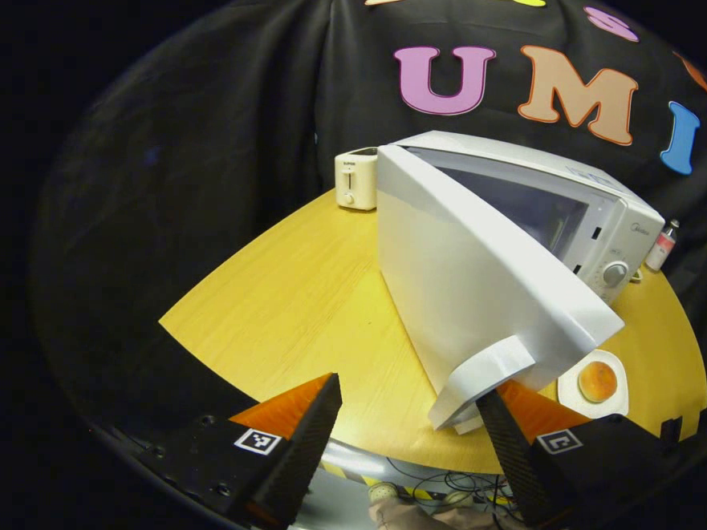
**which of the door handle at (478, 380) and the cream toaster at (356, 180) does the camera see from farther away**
The cream toaster, I'd say.

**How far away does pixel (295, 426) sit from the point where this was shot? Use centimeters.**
About 8.6 centimeters from the camera.

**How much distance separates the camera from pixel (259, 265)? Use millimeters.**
514 millimeters from the camera.

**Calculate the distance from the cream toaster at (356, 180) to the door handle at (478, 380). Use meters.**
0.602 meters

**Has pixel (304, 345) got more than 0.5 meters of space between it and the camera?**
No

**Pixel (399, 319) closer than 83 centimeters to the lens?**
Yes

